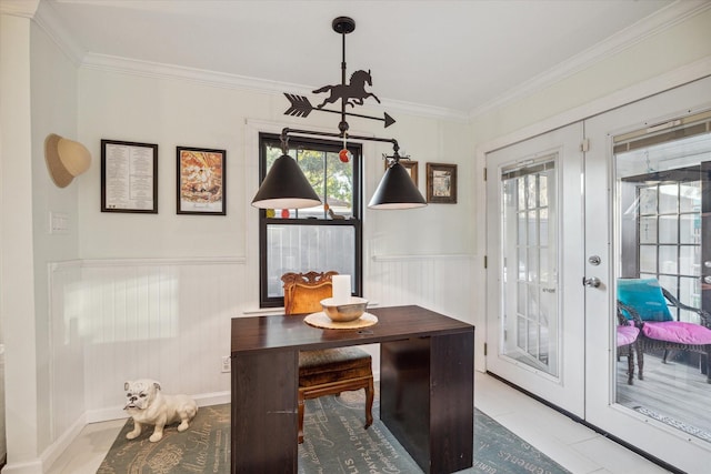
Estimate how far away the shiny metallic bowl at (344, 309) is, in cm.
187.2
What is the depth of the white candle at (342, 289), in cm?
190.1
